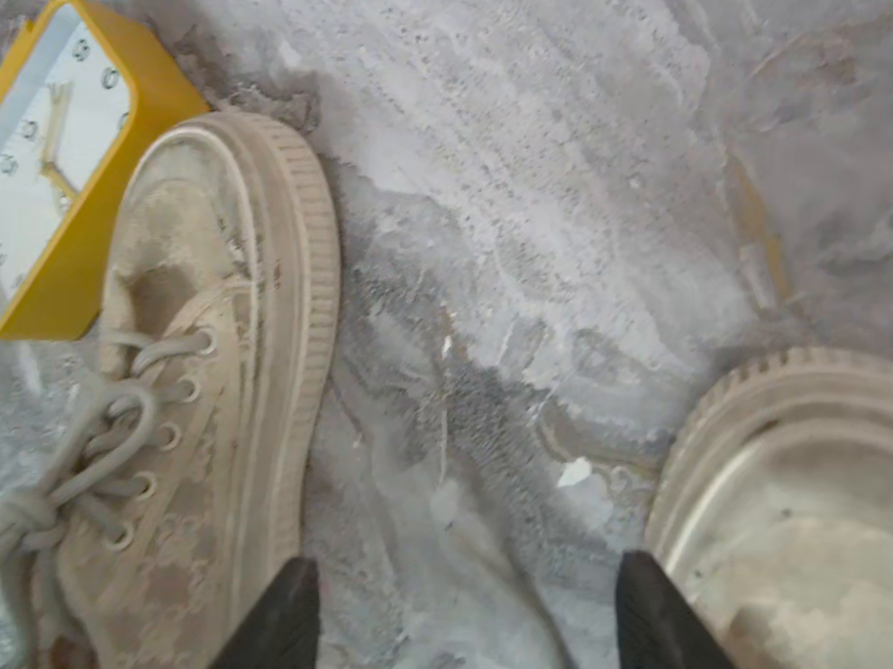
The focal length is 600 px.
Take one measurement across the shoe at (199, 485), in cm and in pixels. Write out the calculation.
Real span: about 8.9 cm
Opposite edges: (70, 429), (299, 529)
Span in pixels = sqrt((299 - 70)^2 + (529 - 429)^2) = 250 px
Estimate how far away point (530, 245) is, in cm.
22.2
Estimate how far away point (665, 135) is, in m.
0.205
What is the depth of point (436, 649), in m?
0.220
